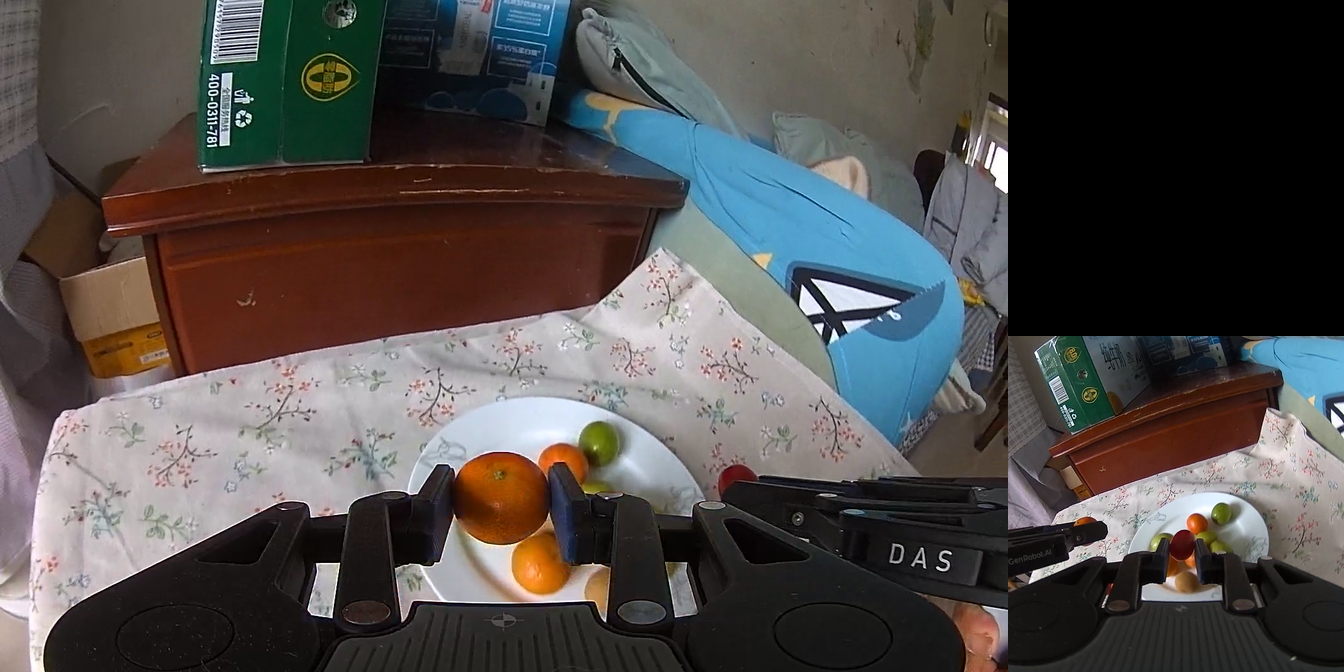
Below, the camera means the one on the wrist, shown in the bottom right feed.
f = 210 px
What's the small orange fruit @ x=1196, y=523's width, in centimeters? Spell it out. Three centimetres
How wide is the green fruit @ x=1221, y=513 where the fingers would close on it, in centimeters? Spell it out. Three centimetres
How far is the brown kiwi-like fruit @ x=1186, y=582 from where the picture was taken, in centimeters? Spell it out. Twenty-four centimetres
